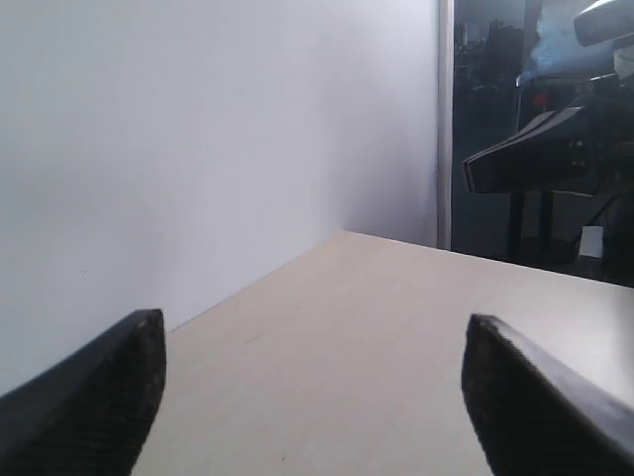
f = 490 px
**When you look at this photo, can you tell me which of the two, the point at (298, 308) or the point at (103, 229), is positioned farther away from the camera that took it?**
The point at (298, 308).

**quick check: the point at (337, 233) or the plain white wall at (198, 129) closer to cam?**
The plain white wall at (198, 129).

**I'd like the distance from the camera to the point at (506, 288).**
86.8 centimeters.

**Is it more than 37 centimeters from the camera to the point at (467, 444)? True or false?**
True.

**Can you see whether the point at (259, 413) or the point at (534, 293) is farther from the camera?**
The point at (534, 293).

